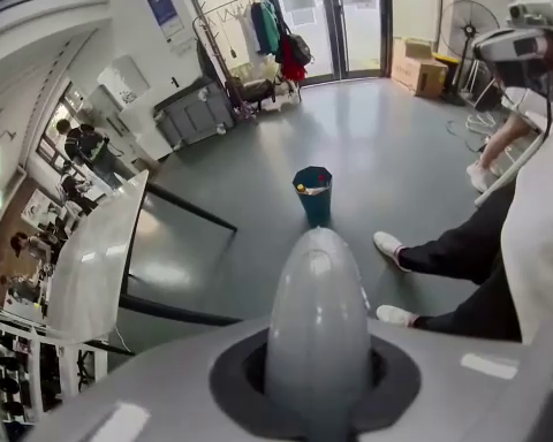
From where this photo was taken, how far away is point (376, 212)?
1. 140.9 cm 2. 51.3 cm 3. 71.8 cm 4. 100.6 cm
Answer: 4
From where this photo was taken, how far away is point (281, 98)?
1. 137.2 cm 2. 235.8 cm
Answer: 2
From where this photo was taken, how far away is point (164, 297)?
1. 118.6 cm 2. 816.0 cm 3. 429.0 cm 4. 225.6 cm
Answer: 1
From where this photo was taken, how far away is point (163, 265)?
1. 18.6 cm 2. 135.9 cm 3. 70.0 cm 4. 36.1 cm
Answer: 2
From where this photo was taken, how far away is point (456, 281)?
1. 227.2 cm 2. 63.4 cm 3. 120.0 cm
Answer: 2
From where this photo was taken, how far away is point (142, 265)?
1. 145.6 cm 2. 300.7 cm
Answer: 1
